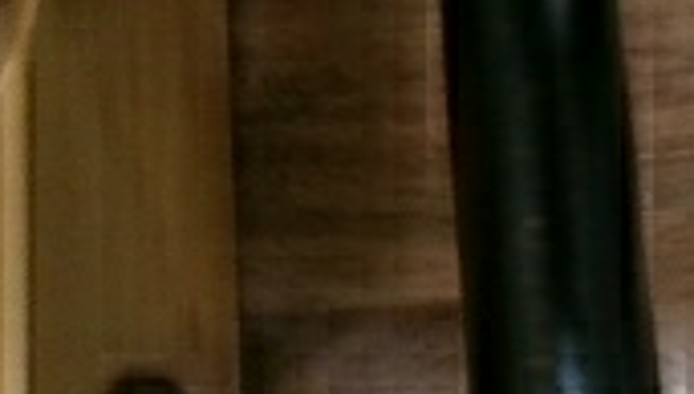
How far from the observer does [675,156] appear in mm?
204

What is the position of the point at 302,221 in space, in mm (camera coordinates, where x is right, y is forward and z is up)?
(-7, 210, -4)

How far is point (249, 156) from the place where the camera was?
213 mm

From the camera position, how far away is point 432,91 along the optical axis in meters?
0.21

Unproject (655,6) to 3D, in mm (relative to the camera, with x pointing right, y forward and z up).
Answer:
(52, 208, 32)

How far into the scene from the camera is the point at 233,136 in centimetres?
21.4

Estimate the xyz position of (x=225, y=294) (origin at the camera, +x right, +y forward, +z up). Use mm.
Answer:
(-19, 203, -15)

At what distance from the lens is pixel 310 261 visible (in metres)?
0.21

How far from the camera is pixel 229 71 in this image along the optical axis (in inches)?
8.50

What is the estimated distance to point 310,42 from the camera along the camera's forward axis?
0.21 meters

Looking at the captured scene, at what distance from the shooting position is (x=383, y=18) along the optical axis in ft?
0.70

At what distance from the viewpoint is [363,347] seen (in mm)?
206
